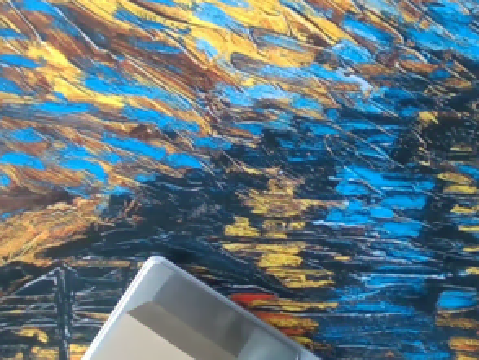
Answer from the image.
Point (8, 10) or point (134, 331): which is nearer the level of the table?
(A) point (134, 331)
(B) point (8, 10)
(B) point (8, 10)
